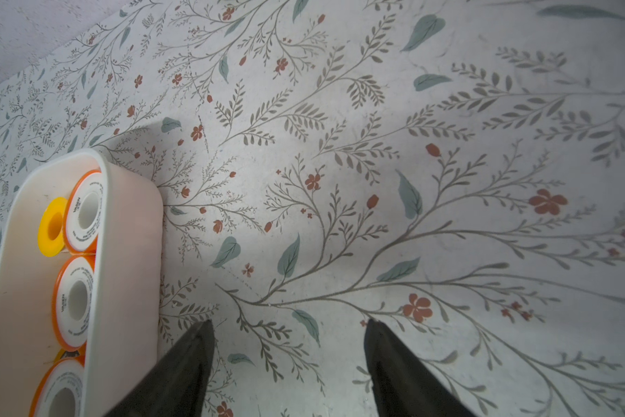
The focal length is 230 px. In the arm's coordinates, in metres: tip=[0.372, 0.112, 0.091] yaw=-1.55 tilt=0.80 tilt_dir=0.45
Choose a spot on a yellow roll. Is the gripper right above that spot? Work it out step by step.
Yellow roll: pixel (50, 236)
Going straight down, the gripper lands at: (333, 306)
Gap right in the picture ~ -0.287 m
Gap up in the picture ~ 0.053 m
Picture right, in the arm's axes = (cos(yaw), sin(yaw)) = (cos(-1.55), sin(-1.55)) = (0.021, -1.000)
Picture up, in the arm's axes = (-sin(yaw), cos(yaw)) = (1.000, 0.021)
Move = gap right * picture right + gap up * picture up = -0.287 * (0.021, -1.000) + 0.053 * (1.000, 0.021) = (0.047, 0.288) m
Target = tip + move = (0.372, 0.112) + (0.047, 0.288) = (0.419, 0.400) m
Length of the move = sqrt(0.047**2 + 0.288**2) = 0.292 m
Lined up (within 0.02 m)? 0.292 >= 0.02, so no
